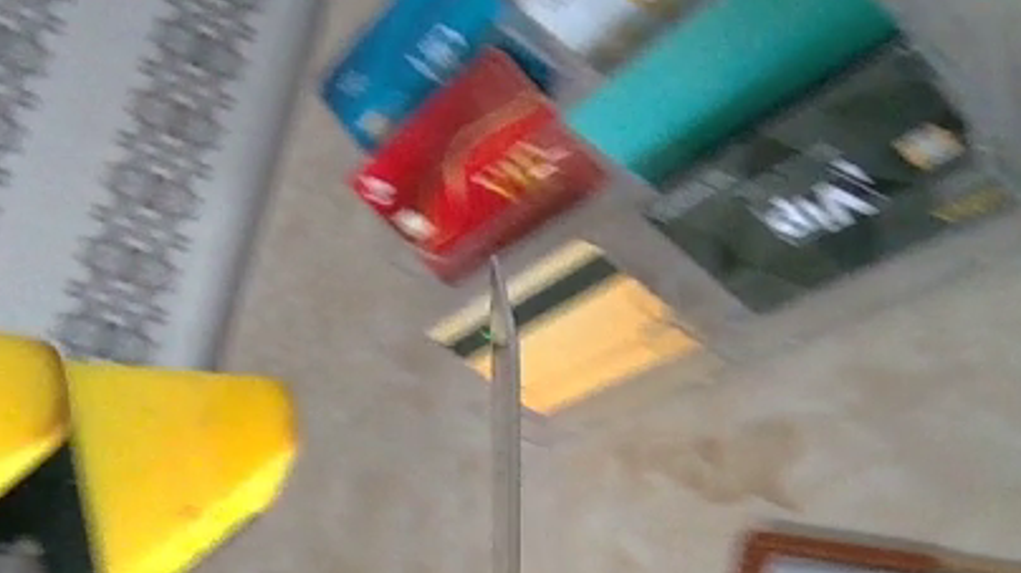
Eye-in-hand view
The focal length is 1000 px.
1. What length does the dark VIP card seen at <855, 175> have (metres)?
0.079 m
